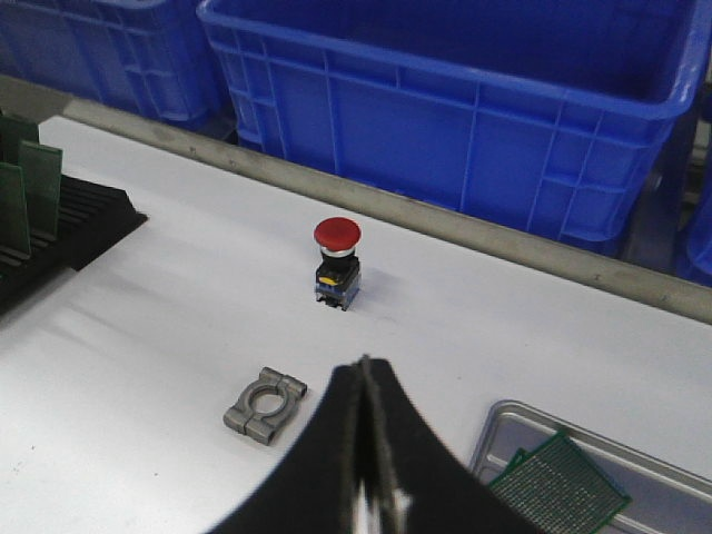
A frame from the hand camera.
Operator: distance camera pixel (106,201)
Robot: 53.7 centimetres
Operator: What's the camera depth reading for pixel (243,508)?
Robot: 6.7 centimetres
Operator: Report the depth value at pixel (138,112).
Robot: 66.7 centimetres
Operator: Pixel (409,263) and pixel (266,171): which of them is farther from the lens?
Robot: Pixel (266,171)
